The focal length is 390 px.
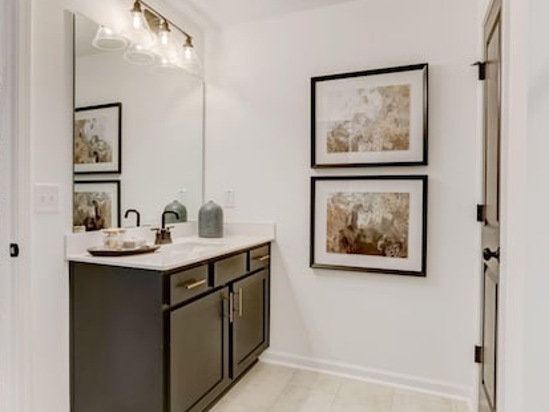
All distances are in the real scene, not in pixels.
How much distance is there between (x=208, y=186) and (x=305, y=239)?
856 millimetres

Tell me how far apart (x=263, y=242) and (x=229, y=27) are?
5.36 feet

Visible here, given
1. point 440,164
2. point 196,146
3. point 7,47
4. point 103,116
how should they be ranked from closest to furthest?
point 7,47, point 103,116, point 440,164, point 196,146

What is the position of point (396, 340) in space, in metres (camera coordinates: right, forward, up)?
(0.76, 2.55, -0.86)

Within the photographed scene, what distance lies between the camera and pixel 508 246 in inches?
57.9

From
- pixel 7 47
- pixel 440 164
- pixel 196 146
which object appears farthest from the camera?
pixel 196 146

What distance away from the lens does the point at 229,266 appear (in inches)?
86.3

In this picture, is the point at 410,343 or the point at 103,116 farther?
the point at 410,343

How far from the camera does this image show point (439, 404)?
7.72 feet

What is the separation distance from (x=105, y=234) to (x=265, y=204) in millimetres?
1218

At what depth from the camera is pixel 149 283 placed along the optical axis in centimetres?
163

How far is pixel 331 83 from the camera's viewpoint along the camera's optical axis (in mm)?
2647

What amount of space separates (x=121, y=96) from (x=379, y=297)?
6.63 ft

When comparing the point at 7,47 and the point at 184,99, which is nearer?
the point at 7,47

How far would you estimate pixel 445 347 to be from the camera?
96.9 inches

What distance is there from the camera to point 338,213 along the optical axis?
2.64 metres

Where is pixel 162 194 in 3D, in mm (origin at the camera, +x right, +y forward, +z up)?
(-761, 2586, 76)

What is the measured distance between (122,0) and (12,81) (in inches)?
35.4

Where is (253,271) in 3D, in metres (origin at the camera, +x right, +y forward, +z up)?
(-0.15, 2.52, -0.42)

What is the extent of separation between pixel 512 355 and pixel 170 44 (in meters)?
2.47

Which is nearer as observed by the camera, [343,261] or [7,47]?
[7,47]

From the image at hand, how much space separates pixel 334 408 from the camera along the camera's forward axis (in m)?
2.23

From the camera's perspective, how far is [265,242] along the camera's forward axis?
267cm
